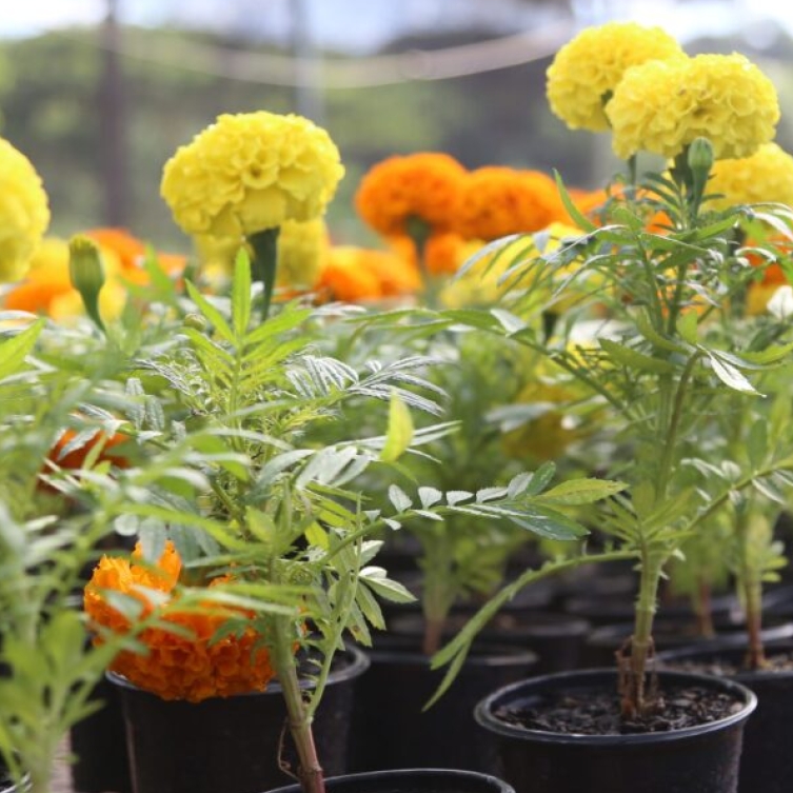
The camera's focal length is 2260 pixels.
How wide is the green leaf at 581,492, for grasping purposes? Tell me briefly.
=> 11 millimetres, roughly.
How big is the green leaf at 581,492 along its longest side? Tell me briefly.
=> Roughly 39 millimetres at its longest.
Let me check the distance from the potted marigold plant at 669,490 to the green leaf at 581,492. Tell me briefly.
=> ~153 millimetres
